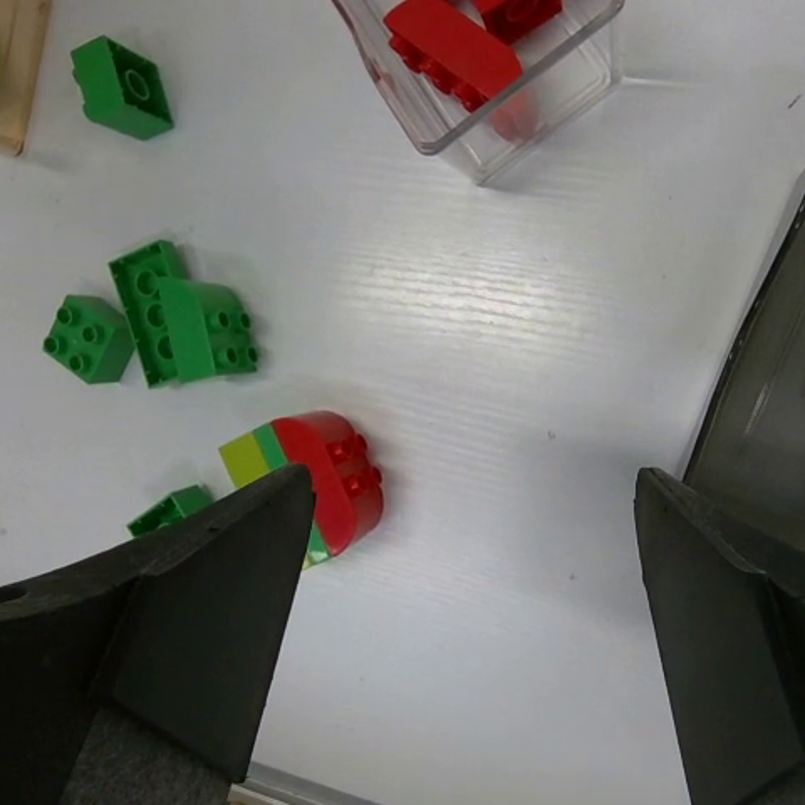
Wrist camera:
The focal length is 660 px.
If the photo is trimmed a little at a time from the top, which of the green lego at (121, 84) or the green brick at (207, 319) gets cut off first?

the green lego

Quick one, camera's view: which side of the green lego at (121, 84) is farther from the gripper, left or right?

left

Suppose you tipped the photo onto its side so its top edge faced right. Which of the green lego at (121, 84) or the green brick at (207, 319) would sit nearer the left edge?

the green brick

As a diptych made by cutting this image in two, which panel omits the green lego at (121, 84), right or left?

right

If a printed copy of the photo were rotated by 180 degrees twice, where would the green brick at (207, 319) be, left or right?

left

